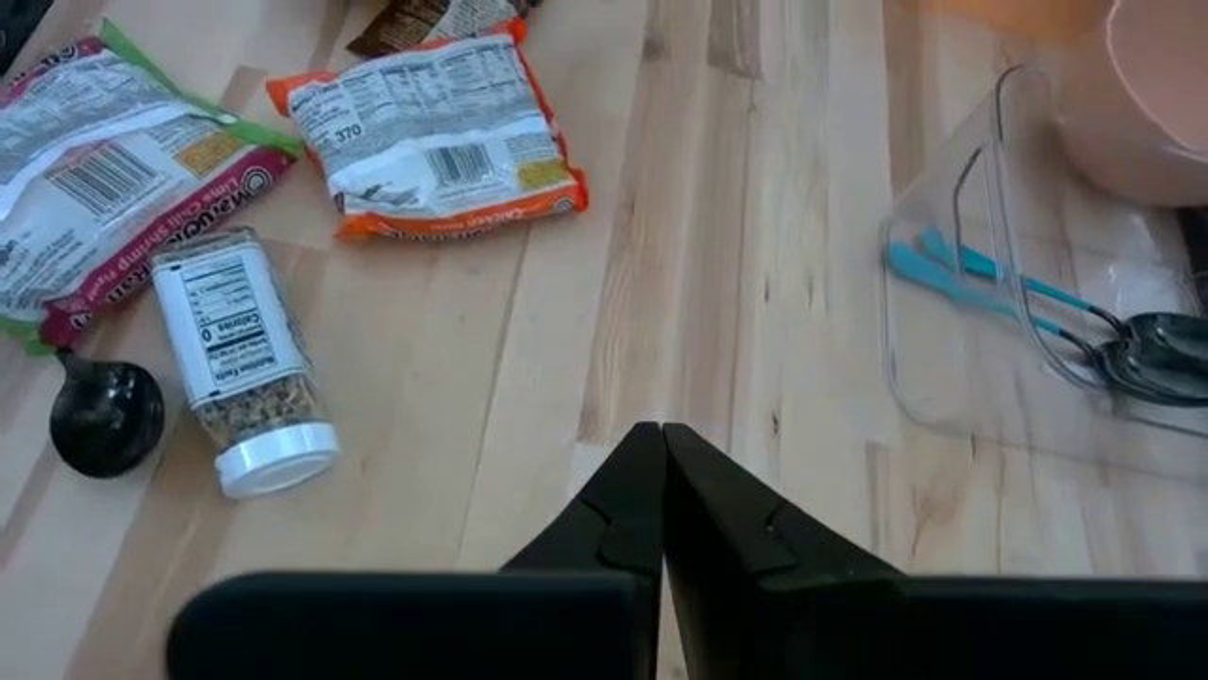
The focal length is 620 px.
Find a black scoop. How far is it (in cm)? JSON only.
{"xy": [104, 414], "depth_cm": 24.5}
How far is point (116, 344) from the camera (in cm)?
27.3
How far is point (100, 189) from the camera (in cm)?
25.4
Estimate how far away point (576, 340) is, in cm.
31.8
